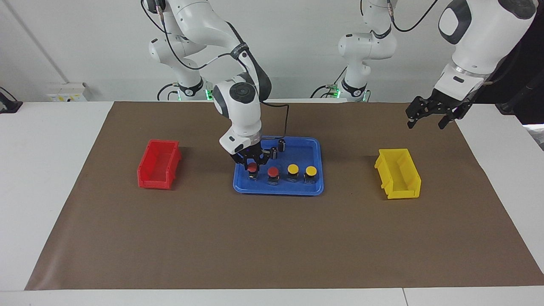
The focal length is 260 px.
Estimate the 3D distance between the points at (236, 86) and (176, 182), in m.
0.495
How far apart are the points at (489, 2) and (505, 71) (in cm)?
191.4
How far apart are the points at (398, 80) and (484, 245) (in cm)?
138.9
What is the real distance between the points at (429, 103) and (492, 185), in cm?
62.1
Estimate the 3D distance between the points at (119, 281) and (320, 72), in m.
1.663
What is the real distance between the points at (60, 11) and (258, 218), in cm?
162.4
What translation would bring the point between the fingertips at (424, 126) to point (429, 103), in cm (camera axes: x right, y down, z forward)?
-3.6, -5.3, -8.4
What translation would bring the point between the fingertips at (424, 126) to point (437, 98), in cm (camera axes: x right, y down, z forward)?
-2.9, -6.0, -10.4
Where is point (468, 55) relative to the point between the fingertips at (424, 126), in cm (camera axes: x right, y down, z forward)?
-2.8, -13.0, -20.7
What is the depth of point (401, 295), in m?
0.776
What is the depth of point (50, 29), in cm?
153.6
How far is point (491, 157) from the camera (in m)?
1.089
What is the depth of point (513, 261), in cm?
84.7
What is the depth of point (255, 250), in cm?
84.9
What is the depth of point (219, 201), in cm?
94.6
